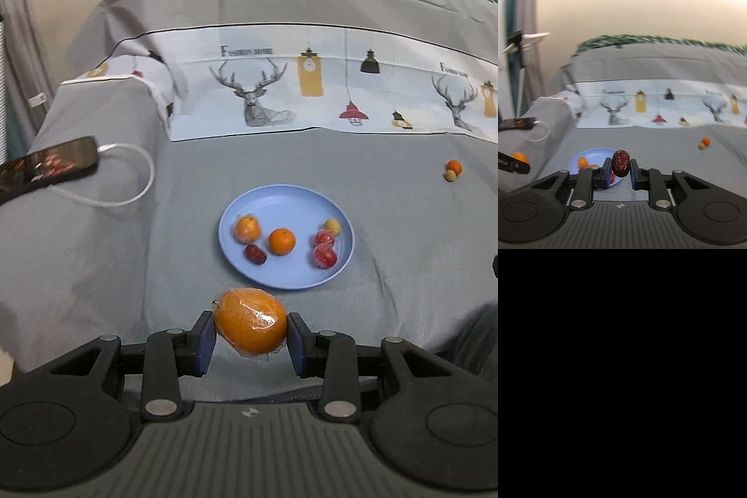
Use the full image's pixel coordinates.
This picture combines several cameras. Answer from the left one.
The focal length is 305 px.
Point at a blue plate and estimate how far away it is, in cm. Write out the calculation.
Pixel: (261, 276)
Opposite edges: (220, 219), (352, 256)
Apparent span = √((352 − 220)² + (256 − 219)²) = 137 px
True span ≈ 20.3 cm
Distance = focal length × true span ÷ apparent span = 305 × 20.3 ÷ 137 = 45.2 cm
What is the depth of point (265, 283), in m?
0.402
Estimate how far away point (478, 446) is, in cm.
3.8
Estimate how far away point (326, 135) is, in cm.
64.4
